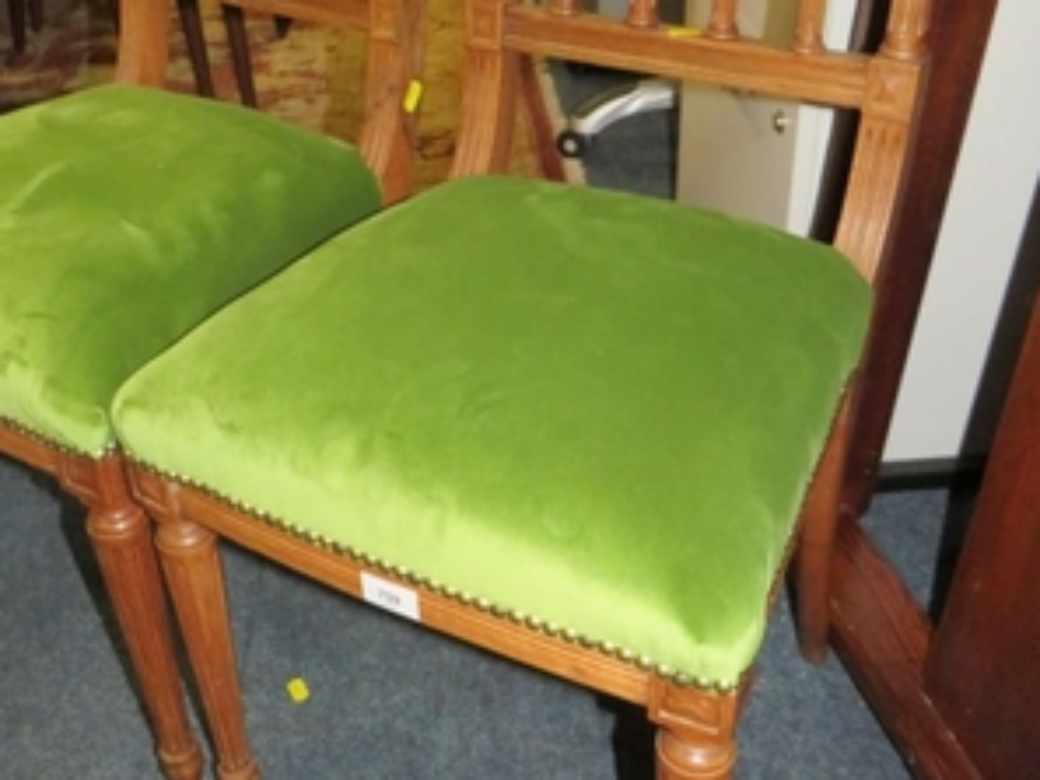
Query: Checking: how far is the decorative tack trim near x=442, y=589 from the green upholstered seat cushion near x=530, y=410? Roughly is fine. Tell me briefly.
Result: 12 cm
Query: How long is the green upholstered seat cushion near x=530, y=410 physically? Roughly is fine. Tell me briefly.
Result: Maybe 44 cm.
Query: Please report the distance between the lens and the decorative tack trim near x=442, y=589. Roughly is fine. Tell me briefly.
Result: Roughly 86 cm.
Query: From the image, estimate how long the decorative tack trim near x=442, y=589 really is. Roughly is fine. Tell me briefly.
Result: It's 38 cm long.
